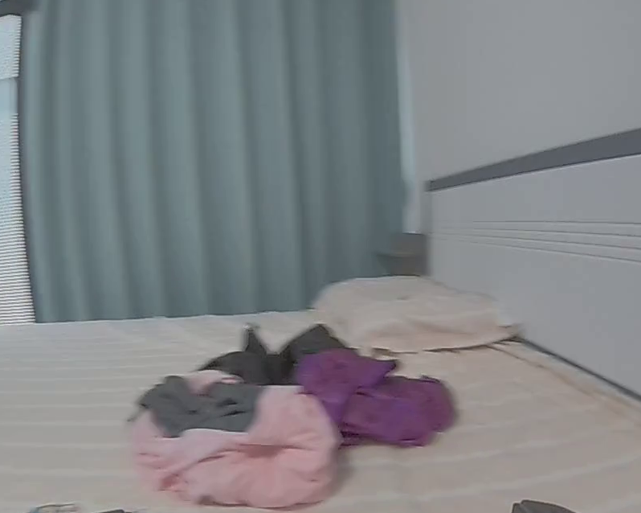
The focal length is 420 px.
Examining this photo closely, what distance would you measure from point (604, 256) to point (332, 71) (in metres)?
1.479

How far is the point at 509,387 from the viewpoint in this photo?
0.719 metres

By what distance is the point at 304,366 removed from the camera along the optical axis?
1.987 feet

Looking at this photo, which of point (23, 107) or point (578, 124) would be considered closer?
point (578, 124)

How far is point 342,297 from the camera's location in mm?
1249

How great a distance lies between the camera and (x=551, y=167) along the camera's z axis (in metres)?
0.814

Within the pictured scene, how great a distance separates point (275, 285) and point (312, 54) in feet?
3.414

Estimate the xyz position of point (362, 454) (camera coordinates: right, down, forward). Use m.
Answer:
(0.058, 0.265, 0.520)

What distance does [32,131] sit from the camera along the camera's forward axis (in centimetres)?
166.7

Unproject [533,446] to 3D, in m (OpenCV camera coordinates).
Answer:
(0.300, 0.257, 0.504)

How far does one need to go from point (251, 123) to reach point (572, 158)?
4.384ft

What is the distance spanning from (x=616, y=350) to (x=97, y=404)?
3.093ft

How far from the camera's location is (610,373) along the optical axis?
62.8cm

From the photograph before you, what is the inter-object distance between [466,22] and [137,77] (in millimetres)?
1337

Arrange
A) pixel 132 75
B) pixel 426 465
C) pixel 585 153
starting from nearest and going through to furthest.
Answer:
1. pixel 426 465
2. pixel 585 153
3. pixel 132 75

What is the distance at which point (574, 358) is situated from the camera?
2.407ft

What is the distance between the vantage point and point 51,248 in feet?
5.582

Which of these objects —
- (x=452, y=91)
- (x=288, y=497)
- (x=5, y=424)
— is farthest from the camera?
(x=452, y=91)

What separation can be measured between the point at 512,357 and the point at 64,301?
1.822m

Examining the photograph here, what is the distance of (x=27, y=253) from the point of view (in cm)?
174.5

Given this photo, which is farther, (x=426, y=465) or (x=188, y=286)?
(x=188, y=286)

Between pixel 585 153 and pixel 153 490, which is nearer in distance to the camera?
pixel 153 490

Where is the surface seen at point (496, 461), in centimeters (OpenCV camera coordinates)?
(23.4, 26.4, 48.1)
